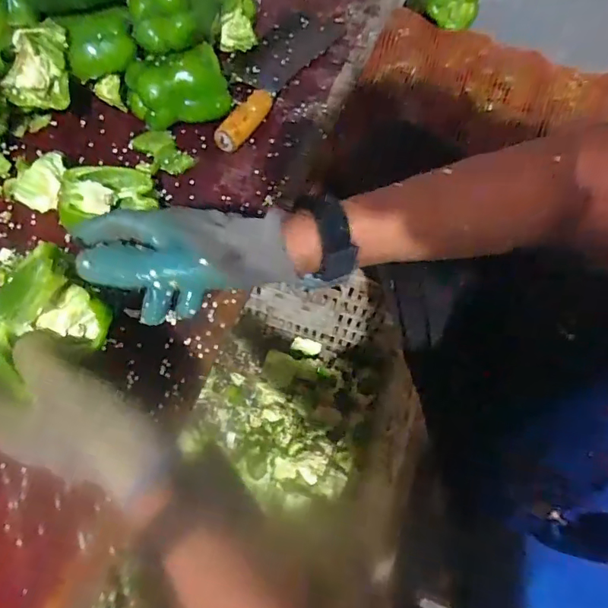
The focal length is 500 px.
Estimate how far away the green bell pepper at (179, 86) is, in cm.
54.1
